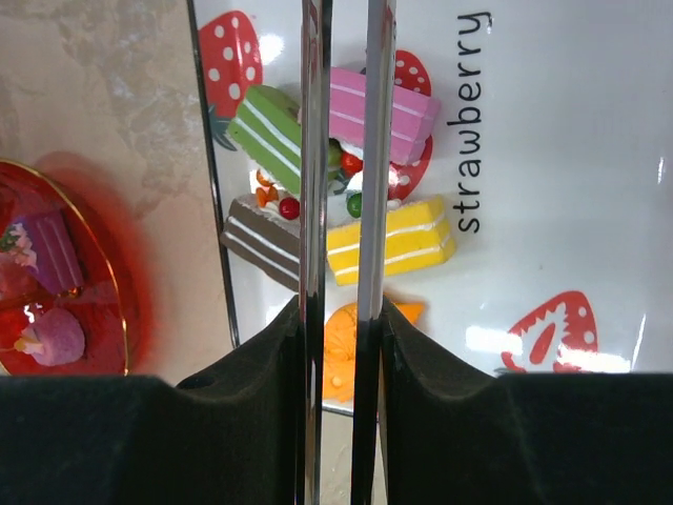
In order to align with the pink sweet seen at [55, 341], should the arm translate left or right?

I'd say left.

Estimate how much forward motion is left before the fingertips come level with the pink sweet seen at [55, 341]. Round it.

The pink sweet seen at [55, 341]: 10 cm.

